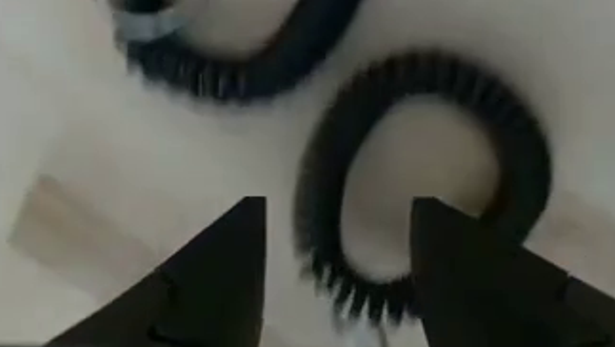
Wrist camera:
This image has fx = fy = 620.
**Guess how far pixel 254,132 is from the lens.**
about 13.4 cm

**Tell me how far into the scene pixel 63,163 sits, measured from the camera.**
about 14.3 cm

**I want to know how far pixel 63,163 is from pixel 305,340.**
about 7.2 cm

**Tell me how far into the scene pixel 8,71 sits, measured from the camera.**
about 13.5 cm

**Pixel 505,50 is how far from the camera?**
about 12.0 cm

